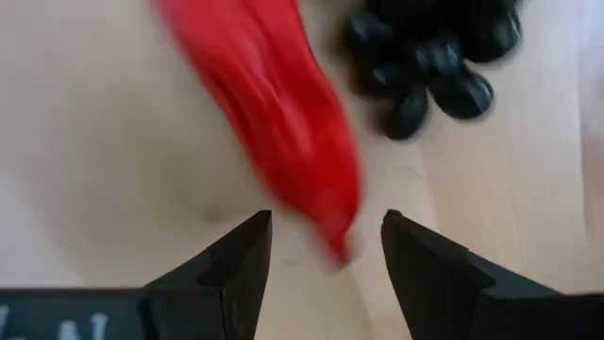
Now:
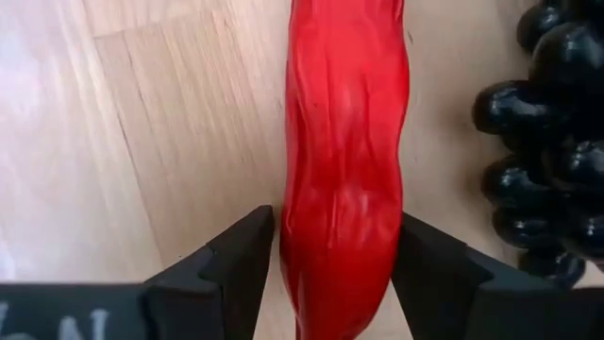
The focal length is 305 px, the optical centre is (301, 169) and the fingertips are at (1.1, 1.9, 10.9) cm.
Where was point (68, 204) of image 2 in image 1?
out of view
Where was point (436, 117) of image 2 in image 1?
out of view
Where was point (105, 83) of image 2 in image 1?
out of view
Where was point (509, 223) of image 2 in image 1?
[370, 76]
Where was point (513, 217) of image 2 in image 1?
[373, 69]
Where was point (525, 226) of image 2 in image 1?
[382, 76]
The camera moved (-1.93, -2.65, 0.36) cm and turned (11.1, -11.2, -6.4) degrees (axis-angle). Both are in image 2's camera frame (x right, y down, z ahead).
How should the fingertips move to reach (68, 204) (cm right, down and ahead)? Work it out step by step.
In image 1: out of view, so can't triangulate
Depth ≈ 10.6 cm
Right of the camera = (x - centre x) · depth / focal length = (68 - 301) · 10.6 / 305 = -8.1 cm
Down from the camera = (y - centre y) · depth / focal length = (204 - 169) · 10.6 / 305 = 1.2 cm
Offset = (right, down, depth) - fingertips = (-8.1, 1.2, 10.6) - (1.1, 1.9, 10.9) = (-9.2, -0.7, -0.3) cm
Would closing now pinch that exact spot? no
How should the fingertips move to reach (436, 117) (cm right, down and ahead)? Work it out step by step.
In image 1: out of view, so can't triangulate
Depth ≈ 11.2 cm
Right of the camera = (x - centre x) · depth / focal length = (436 - 301) · 11.2 / 305 = 5.0 cm
Down from the camera = (y - centre y) · depth / focal length = (117 - 169) · 11.2 / 305 = -1.9 cm
Offset = (right, down, depth) - fingertips = (5.0, -1.9, 11.2) - (1.1, 1.9, 10.9) = (3.9, -3.8, 0.3) cm
Would closing now pinch that exact spot? no
